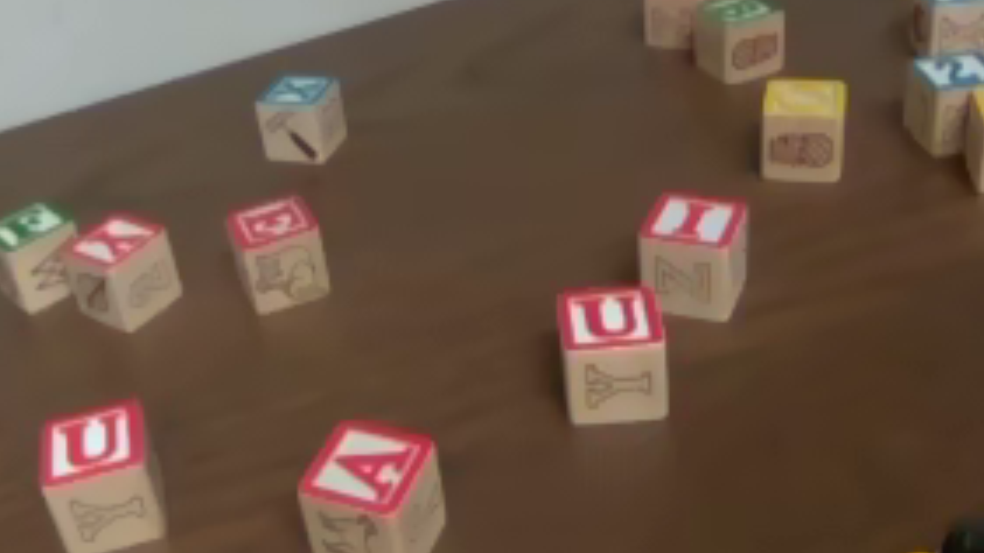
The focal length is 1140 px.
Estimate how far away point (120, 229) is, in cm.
43.0
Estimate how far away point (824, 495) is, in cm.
31.2
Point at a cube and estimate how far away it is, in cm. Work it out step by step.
Location: (372, 495)
Edges: (303, 485), (442, 520)
Size in the image = √((442 - 303)² + (520 - 485)²) = 143 px
Physical size ≈ 4.0 cm
Depth = focal length · physical size / size in the image = 1140 · 4.0 / 143 = 31.9 cm
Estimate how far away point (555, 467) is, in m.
0.336
